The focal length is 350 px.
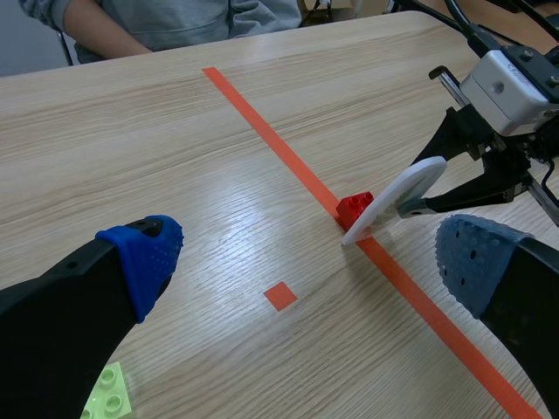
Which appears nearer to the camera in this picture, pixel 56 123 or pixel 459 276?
pixel 459 276

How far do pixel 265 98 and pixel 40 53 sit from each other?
721mm

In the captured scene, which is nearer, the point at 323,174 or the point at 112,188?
the point at 112,188

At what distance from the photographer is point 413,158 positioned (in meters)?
0.410

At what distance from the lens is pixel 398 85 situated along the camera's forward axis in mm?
511

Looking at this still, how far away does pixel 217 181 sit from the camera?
1.121ft

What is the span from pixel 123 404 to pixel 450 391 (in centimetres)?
22.4

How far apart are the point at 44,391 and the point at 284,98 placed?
0.428 metres

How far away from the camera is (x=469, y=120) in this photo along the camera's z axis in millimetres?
250

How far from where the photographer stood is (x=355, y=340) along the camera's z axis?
263 mm

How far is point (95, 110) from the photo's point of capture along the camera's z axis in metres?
0.381

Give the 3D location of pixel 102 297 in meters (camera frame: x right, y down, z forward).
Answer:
(-0.041, 0.019, 0.079)

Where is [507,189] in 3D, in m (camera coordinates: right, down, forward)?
(0.156, -0.018, 0.235)

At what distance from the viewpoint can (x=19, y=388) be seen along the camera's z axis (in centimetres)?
6.0

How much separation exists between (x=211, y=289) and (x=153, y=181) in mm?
129

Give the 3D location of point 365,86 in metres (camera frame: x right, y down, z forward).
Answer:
(0.120, -0.188, 0.495)

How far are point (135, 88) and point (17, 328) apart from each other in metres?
0.418

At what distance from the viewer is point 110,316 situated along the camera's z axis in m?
0.082

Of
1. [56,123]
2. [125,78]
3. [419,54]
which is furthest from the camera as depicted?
[419,54]

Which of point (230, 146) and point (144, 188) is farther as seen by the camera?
point (230, 146)

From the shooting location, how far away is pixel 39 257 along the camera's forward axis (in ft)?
0.875

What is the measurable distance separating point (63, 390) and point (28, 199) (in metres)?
0.294

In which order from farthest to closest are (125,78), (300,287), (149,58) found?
(149,58), (125,78), (300,287)
